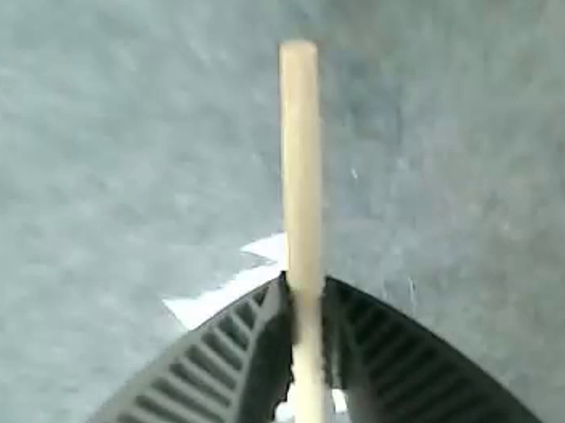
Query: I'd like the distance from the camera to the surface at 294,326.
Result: 0.124 meters
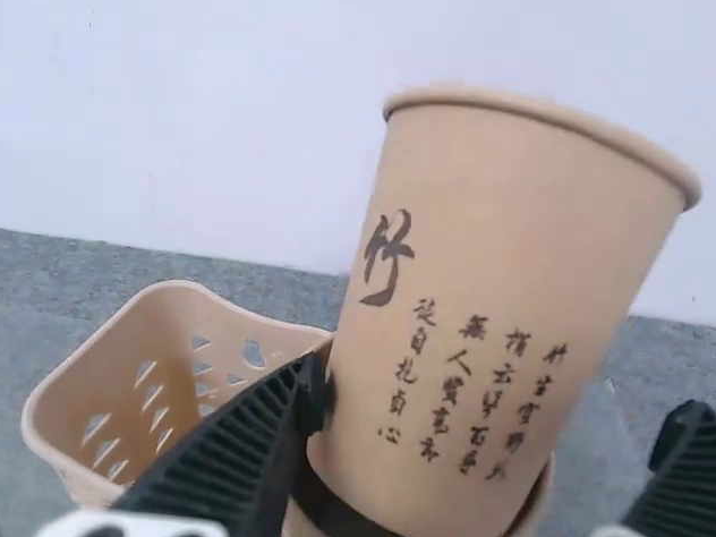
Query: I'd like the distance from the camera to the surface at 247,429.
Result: 0.094 meters
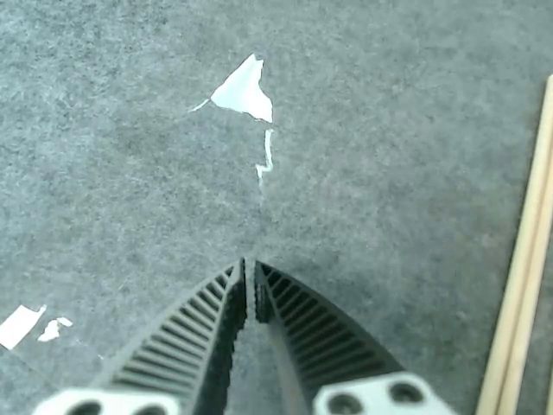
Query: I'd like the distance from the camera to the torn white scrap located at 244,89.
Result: 0.175 meters
